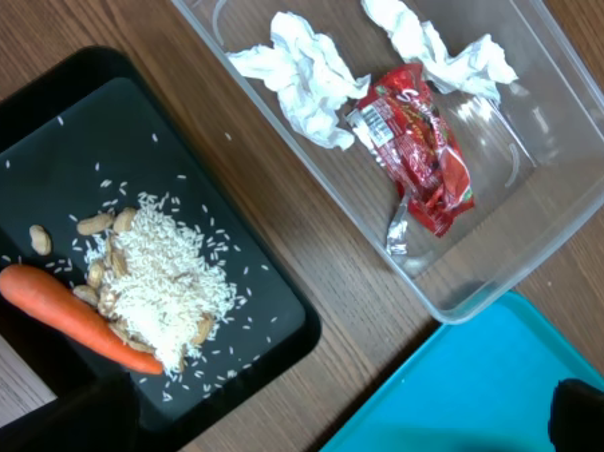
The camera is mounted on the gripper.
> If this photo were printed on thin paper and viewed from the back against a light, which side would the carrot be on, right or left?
right
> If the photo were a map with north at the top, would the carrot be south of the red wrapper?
yes
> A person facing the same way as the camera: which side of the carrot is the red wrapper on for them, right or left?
right
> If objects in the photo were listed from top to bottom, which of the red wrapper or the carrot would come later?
the carrot
